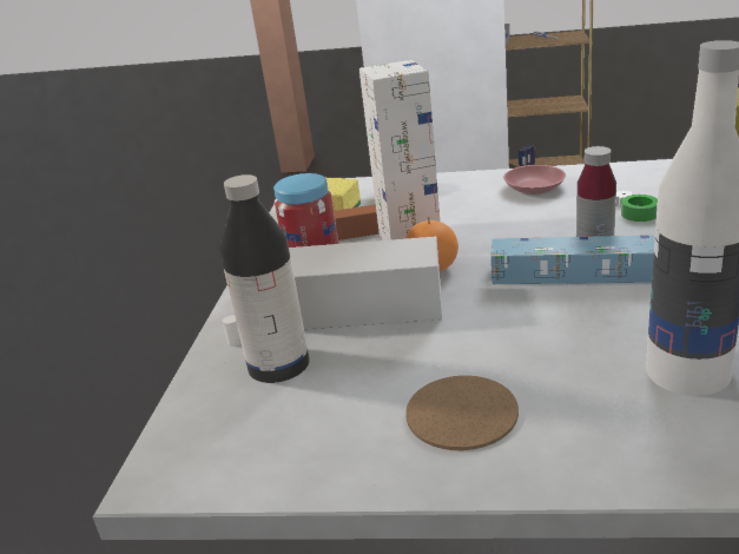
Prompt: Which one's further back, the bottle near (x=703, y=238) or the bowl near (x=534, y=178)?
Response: The bowl.

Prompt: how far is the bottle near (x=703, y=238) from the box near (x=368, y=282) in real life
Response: Around 13.7 in.

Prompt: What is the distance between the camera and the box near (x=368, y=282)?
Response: Around 32.0 in.

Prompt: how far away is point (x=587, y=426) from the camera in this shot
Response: Around 25.6 in.

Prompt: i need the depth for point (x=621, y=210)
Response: Around 39.5 in.

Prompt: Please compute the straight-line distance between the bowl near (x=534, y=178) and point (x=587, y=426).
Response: Around 22.5 in.

